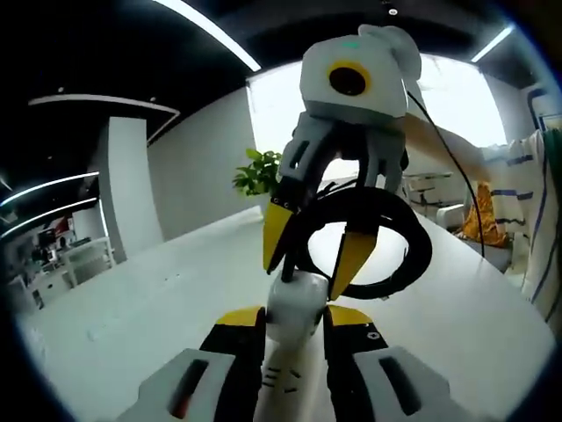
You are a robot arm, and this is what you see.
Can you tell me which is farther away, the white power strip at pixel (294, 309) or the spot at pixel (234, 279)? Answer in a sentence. The spot at pixel (234, 279) is the more distant one.
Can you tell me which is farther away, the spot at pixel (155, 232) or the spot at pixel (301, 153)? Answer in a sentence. The spot at pixel (155, 232) is the more distant one.
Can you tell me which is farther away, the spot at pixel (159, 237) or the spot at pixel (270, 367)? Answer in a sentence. The spot at pixel (159, 237) is the more distant one.
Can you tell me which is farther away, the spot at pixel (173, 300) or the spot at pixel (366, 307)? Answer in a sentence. The spot at pixel (173, 300) is the more distant one.
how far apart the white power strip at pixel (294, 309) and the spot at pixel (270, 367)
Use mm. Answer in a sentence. The distance is about 59 mm.
